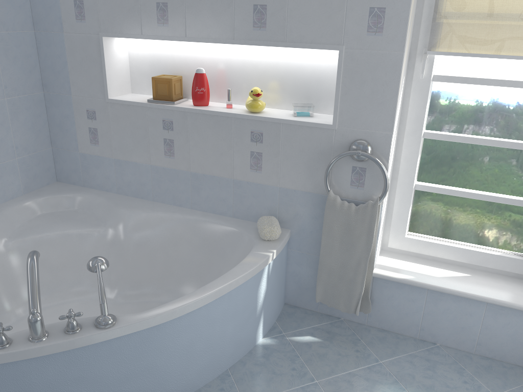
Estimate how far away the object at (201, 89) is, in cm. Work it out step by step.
Opposite edges: (200, 67), (200, 106)
Actual span ≈ 19.5 cm
Apparent span = 106 - 67 = 39 px
Focal length ≈ 450 px
Depth = focal length * actual span / apparent span = 450 * 19.5 / 39 = 225.0 cm
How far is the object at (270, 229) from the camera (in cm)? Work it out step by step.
Opposite edges: (269, 215), (269, 240)
Actual span ≈ 12.2 cm
Apparent span = 240 - 215 = 25 px
Depth = focal length * actual span / apparent span = 450 * 12.2 / 25 = 219.6 cm
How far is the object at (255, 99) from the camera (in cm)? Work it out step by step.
Opposite edges: (255, 86), (255, 112)
Actual span ≈ 12.6 cm
Apparent span = 112 - 86 = 26 px
Depth = focal length * actual span / apparent span = 450 * 12.6 / 26 = 218.1 cm
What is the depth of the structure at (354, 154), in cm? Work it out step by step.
Opposite edges: (324, 177), (387, 177)
Actual span ≈ 28.7 cm
Apparent span = 387 - 324 = 63 px
Depth = focal length * actual span / apparent span = 450 * 28.7 / 63 = 205.0 cm
